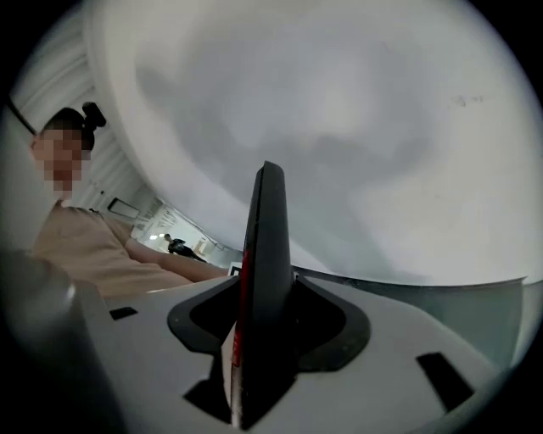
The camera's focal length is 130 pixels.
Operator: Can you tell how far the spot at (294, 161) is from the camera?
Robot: Measured from the camera, the spot at (294, 161) is 295 millimeters away.
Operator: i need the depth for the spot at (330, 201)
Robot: The camera's distance to the spot at (330, 201) comes out to 350 millimeters.
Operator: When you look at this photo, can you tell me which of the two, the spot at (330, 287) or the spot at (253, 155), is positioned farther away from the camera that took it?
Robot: Depth comparison of the spot at (330, 287) and the spot at (253, 155): the farther is the spot at (253, 155).
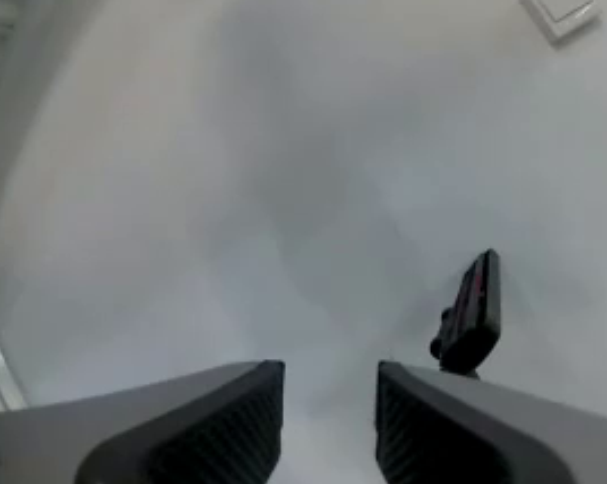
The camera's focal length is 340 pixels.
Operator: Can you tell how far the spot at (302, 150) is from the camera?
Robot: Measured from the camera, the spot at (302, 150) is 580 millimeters away.
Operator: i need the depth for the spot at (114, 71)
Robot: The camera's distance to the spot at (114, 71) comes out to 765 millimeters.
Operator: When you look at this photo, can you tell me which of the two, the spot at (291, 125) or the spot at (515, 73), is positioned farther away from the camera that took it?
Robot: Depth comparison of the spot at (291, 125) and the spot at (515, 73): the farther is the spot at (291, 125).
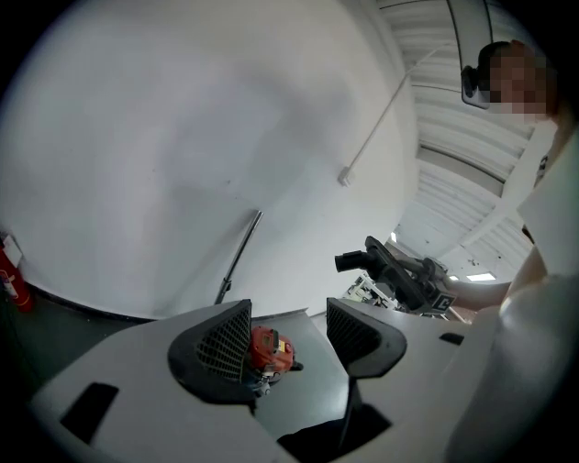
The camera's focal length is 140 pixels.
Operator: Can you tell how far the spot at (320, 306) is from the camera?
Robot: Measured from the camera, the spot at (320, 306) is 1904 millimeters away.
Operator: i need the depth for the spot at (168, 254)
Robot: The camera's distance to the spot at (168, 254) comes out to 458 millimeters.
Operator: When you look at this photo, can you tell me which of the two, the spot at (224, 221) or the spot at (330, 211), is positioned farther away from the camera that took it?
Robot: Depth comparison of the spot at (224, 221) and the spot at (330, 211): the farther is the spot at (330, 211).
